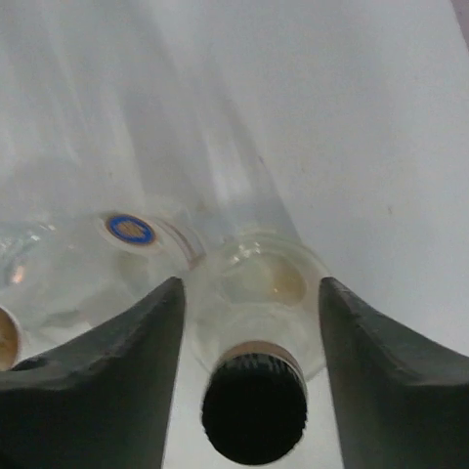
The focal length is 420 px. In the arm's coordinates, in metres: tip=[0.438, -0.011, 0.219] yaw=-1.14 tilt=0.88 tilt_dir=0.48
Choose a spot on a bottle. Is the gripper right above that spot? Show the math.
Bottle: at (252, 354)
Going straight down, the gripper lands at: (267, 253)
Error right in the picture ~ 0.003 m
Error up in the picture ~ -0.015 m
Picture right, in the arm's axes = (cos(yaw), sin(yaw)) = (cos(-1.14), sin(-1.14)) = (0.418, -0.909)
Picture up, in the arm's axes = (-sin(yaw), cos(yaw)) = (0.909, 0.418)
Move = error right * picture right + error up * picture up = 0.003 * (0.418, -0.909) + (-0.015) * (0.909, 0.418) = (-0.012, -0.009) m
Goal = tip + move = (0.438, -0.011) + (-0.012, -0.009) = (0.426, -0.020) m
Length of the move = sqrt((-0.012)**2 + (-0.009)**2) = 0.015 m
Lined up (within 0.02 m)? 0.015 < 0.02, so yes
